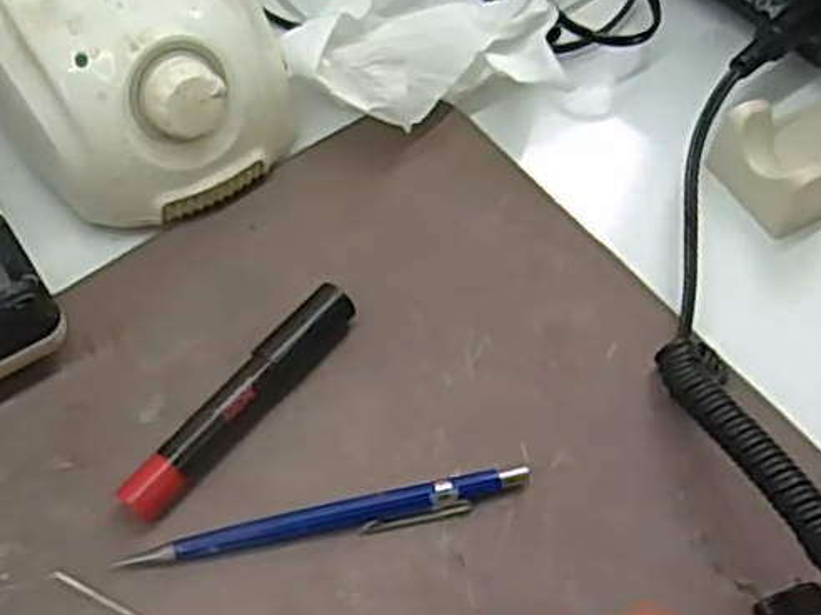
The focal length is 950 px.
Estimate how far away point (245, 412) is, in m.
0.332
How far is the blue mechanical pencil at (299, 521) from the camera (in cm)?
32.1
